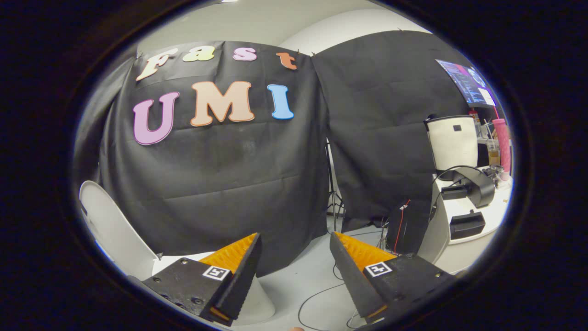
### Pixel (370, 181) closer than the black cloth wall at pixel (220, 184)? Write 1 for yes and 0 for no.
0

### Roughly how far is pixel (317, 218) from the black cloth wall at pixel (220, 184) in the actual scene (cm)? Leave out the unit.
60.5

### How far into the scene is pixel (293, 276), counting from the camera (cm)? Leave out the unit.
48.4

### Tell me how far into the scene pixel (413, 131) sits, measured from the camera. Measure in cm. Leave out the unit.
51.2

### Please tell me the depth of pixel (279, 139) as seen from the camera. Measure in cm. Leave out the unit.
77.6

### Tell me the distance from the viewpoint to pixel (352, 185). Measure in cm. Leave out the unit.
81.9

